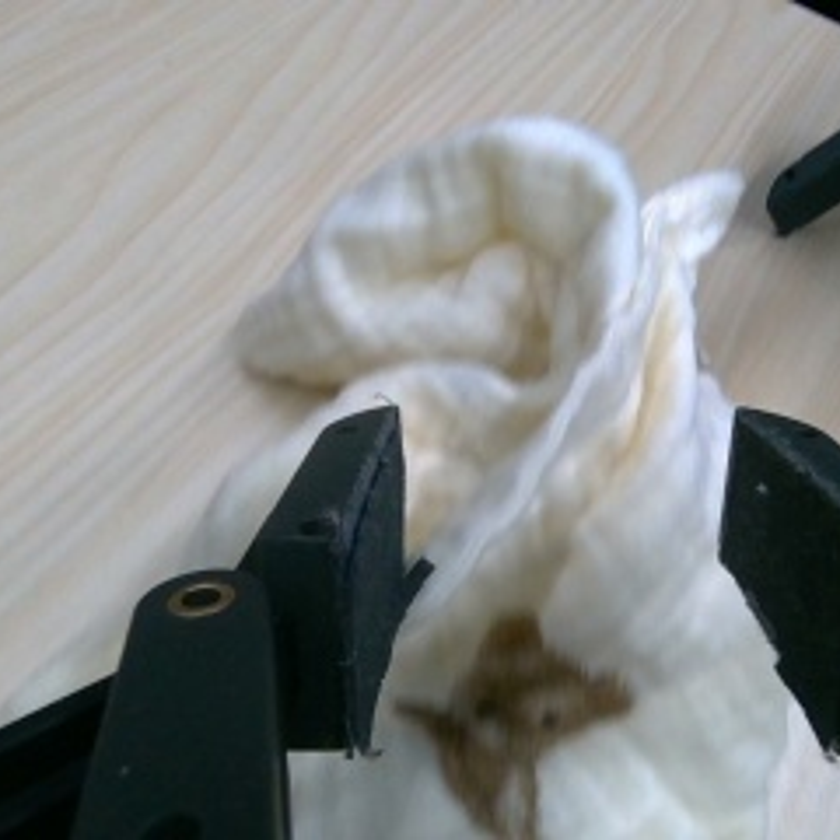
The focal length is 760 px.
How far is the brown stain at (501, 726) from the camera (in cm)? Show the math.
True size ≈ 3.2 cm
Endpoints: (454, 789), (556, 655)
Size in pixels = √((556 − 454)² + (789 − 655)²) = 168 px
Distance = focal length × true size / size in pixels = 760 × 3.2 / 168 = 14.5 cm
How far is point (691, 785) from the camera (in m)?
0.141
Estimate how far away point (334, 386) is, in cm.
18.9
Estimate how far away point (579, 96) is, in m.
0.271
